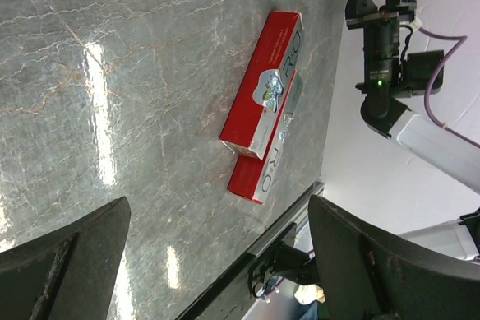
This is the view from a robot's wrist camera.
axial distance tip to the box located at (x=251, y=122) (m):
0.20
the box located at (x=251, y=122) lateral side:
right
